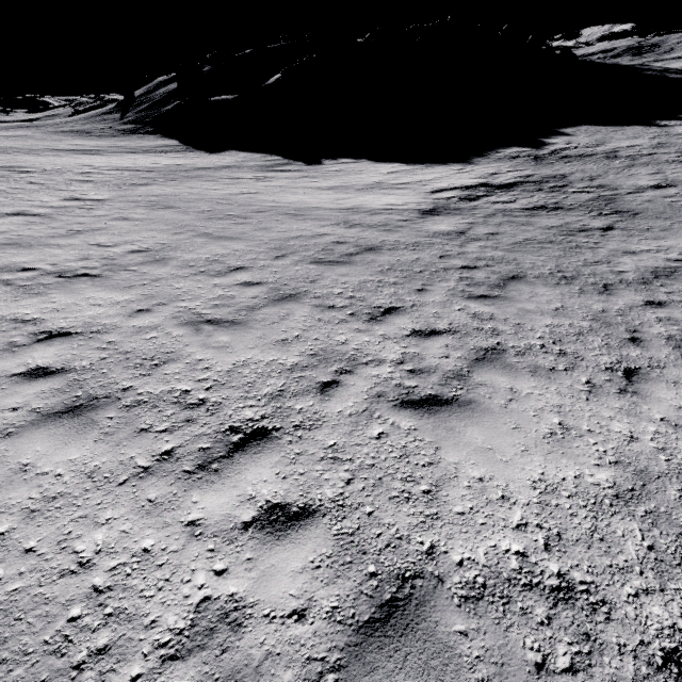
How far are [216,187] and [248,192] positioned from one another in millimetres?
2482

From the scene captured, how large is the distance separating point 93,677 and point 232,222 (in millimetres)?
12665

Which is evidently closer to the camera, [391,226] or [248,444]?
[248,444]

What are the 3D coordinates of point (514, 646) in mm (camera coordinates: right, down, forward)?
(1223, 2156, 2408)

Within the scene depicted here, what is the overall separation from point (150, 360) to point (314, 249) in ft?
20.8

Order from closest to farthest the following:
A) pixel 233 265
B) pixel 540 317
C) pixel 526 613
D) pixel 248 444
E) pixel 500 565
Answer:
pixel 526 613 < pixel 500 565 < pixel 248 444 < pixel 540 317 < pixel 233 265

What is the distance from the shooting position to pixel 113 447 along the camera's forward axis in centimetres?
368

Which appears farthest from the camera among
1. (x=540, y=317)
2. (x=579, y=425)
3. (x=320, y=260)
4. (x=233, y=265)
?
(x=320, y=260)

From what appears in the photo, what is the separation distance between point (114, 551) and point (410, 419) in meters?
3.22

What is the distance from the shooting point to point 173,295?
7133mm

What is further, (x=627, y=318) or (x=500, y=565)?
(x=627, y=318)

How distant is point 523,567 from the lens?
2.85 m

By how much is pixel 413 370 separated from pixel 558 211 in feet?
47.9

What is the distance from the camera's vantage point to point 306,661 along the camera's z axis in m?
2.26

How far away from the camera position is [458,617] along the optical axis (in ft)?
8.29

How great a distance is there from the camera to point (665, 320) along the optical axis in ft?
23.4

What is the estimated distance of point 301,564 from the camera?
2.76m

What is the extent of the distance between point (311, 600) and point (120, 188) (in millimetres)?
21633

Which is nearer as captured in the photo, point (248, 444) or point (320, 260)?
point (248, 444)

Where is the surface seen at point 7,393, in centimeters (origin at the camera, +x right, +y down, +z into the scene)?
(-422, 67, 432)

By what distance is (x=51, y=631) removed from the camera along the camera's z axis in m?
2.30

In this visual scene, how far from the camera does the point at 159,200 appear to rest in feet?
51.1

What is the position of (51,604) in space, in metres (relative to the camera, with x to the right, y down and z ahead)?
(-2.06, 1.88, 2.43)
